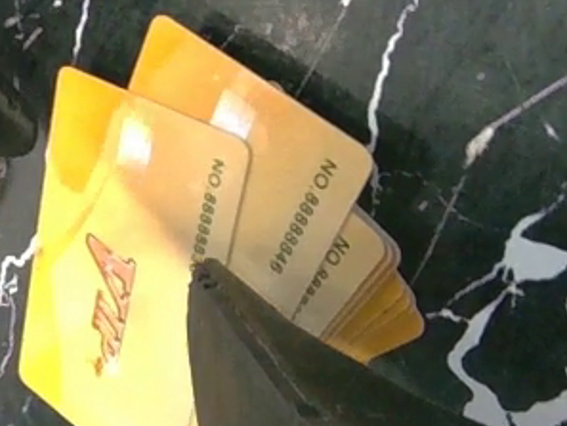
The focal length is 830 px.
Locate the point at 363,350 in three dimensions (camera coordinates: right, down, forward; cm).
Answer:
(1.3, 2.5, 16.1)

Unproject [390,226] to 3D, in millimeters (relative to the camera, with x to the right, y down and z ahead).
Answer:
(18, 2, 155)

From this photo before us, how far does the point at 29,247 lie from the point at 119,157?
0.182ft

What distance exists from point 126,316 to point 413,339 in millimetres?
62

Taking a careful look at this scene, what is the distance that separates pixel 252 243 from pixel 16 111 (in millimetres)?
75

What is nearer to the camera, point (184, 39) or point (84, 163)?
point (184, 39)

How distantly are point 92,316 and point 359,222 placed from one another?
7.3 centimetres

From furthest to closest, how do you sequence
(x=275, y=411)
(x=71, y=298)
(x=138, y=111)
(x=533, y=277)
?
(x=71, y=298) > (x=138, y=111) > (x=533, y=277) > (x=275, y=411)

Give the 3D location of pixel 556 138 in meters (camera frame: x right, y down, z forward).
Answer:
(0.039, -0.012, 0.137)

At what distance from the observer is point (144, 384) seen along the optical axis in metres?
0.184

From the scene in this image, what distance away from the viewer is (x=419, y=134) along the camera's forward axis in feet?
0.488

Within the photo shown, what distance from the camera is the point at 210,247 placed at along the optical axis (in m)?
0.166

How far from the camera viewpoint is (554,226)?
0.140 meters

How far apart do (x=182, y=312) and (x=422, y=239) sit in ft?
0.168

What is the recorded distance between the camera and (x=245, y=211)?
160 millimetres

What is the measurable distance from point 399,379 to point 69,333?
78mm

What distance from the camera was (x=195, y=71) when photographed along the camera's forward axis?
159 millimetres

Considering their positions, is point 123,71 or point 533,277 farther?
point 123,71

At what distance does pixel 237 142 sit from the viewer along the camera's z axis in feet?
0.514

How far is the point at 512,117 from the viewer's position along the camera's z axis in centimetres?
14.0

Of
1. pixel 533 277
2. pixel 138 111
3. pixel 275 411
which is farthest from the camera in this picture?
pixel 138 111

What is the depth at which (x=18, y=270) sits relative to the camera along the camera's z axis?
219 millimetres

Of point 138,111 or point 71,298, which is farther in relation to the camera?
point 71,298
